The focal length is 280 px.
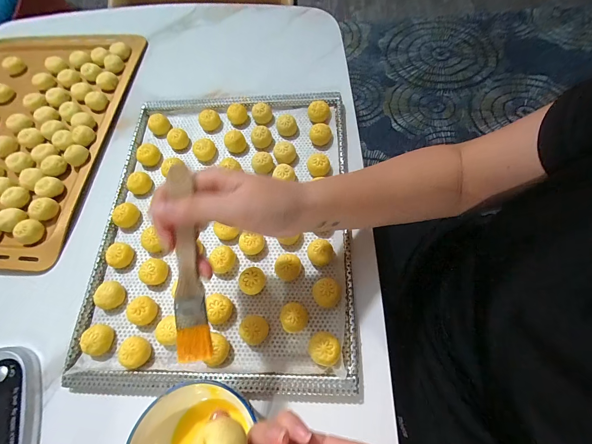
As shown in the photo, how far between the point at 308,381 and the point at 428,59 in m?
1.691

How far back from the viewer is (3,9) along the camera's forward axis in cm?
145.2

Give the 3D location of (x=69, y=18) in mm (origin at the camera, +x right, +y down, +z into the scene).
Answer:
(-500, -448, 618)

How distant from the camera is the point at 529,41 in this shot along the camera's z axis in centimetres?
146.7

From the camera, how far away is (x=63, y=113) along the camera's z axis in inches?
17.76

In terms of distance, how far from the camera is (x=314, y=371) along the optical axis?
0.949ft

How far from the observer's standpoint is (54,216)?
0.382m

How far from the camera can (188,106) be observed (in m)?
0.445

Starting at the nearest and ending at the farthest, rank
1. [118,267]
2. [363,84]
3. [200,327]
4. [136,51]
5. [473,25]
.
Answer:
[200,327] → [118,267] → [136,51] → [363,84] → [473,25]

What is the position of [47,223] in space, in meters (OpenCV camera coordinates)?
(-0.335, 0.003, 0.379)

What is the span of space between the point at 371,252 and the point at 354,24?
5.926 feet

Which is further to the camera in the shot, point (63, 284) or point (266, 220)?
point (63, 284)

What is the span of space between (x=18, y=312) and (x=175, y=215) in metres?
0.318

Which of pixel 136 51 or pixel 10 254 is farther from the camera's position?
pixel 136 51

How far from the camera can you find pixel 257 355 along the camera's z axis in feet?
0.987

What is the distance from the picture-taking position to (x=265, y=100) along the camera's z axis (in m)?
0.427

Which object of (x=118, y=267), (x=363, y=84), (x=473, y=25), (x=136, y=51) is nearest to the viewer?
(x=118, y=267)

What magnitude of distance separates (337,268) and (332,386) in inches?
4.77

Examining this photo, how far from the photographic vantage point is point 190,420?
10.69 inches

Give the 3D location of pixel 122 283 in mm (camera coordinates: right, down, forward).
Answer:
(-213, 76, 344)

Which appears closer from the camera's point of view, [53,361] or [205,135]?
[53,361]

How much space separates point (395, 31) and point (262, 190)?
1.766m

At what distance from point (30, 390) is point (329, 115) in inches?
19.04
